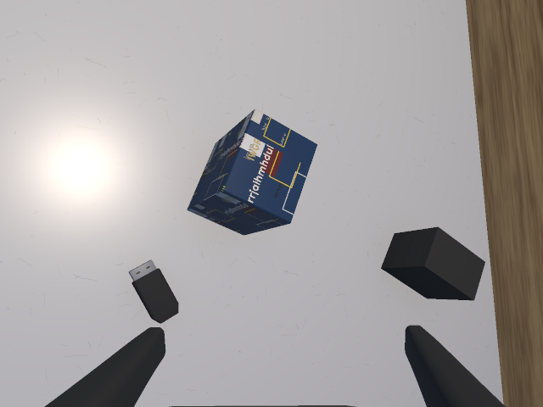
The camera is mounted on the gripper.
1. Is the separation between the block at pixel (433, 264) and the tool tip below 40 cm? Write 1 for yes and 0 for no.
1
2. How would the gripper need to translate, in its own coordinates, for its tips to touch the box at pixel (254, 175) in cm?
Travel 2.8 cm to the left, 3.9 cm up and 15.1 cm forward.
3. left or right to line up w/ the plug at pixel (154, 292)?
Left, I think.
